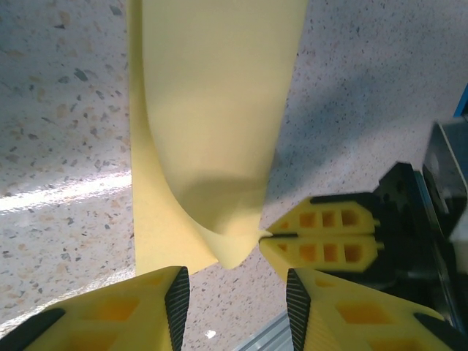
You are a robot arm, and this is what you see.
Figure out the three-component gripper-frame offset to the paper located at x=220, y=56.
Left by 1 centimetre, up by 6 centimetres, forward by 8 centimetres
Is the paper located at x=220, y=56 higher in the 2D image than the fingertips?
Yes
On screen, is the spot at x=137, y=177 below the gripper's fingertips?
No
